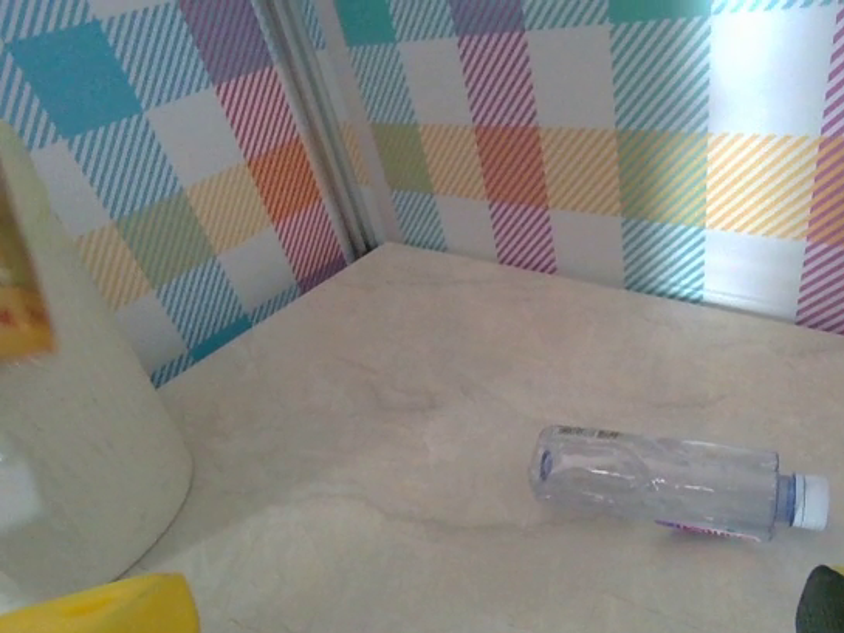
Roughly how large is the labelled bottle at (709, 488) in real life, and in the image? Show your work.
True size ≈ 18.1 cm
Edges: (531, 462), (827, 506)
Apparent size = √((827 − 531)² + (506 − 462)²) = 299 px
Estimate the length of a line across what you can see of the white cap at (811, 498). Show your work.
True size ≈ 3.1 cm
Edges: (809, 528), (813, 475)
Apparent size = √((813 − 809)² + (528 − 475)²) = 53 px
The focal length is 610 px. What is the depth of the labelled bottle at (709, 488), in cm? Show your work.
Distance from the camera = focal length × true size / apparent size = 610 × 18.1 / 299 = 36.9 cm
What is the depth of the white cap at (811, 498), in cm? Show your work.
Distance from the camera = focal length × true size / apparent size = 610 × 3.1 / 53 = 35.7 cm
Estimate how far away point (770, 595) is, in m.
0.355
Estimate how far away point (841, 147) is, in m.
0.454
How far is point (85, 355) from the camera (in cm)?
41.2
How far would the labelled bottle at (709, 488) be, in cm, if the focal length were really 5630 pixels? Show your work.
Distance from the camera = focal length × true size / apparent size = 5630 × 18.1 / 299 = 340.8 cm
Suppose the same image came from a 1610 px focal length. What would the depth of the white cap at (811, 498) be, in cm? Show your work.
Distance from the camera = focal length × true size / apparent size = 1610 × 3.1 / 53 = 94.2 cm
